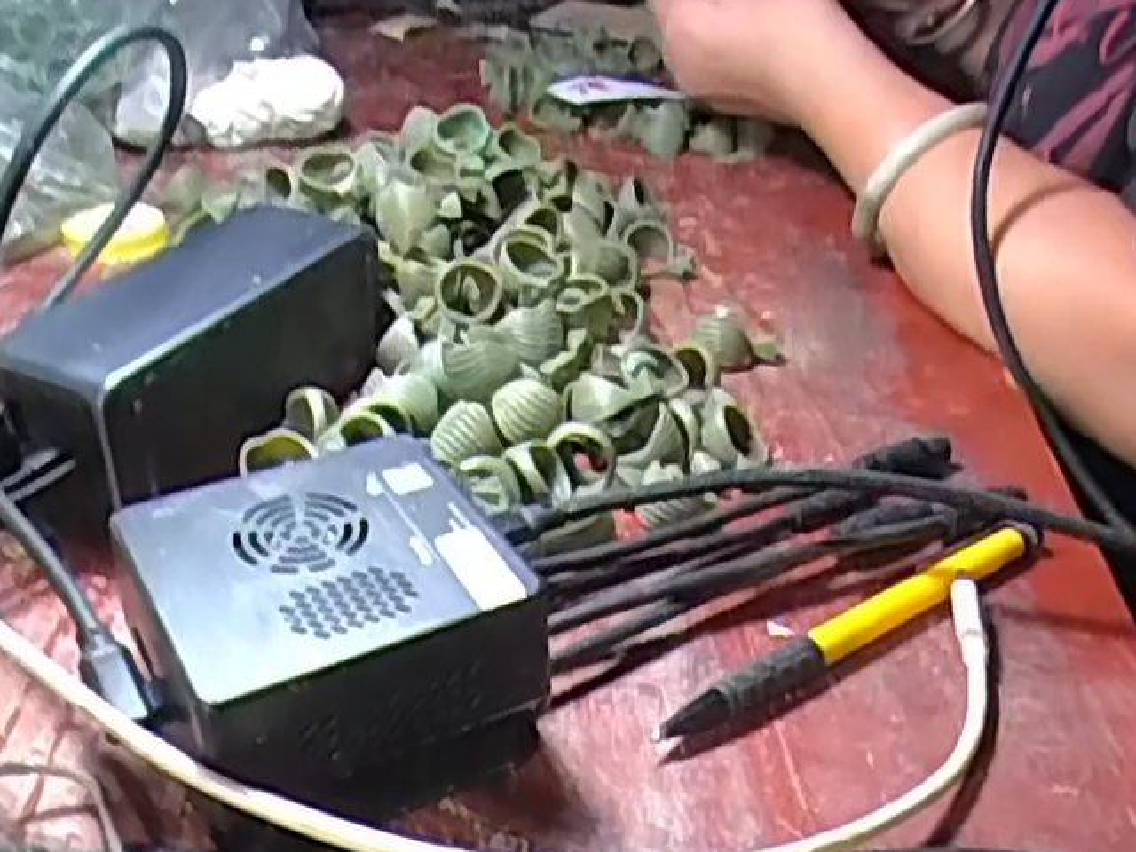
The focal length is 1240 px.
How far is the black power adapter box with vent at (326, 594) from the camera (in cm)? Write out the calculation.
Edge pixels: (156, 681), (539, 578)
Actual size parallel to the image plane ≈ 9.0 cm
Size in pixels = sqrt((539 - 156)^2 + (681 - 578)^2) = 397 px
Distance = focal length * actual size / size in pixels = 1240 * 9.0 / 397 = 28.1 cm
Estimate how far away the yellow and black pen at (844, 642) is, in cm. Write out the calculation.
Edge pixels: (658, 743), (1026, 527)
Actual size parallel to the image plane ≈ 10.9 cm
Size in pixels = sqrt((1026 - 658)^2 + (743 - 527)^2) = 427 px
Distance = focal length * actual size / size in pixels = 1240 * 10.9 / 427 = 31.7 cm
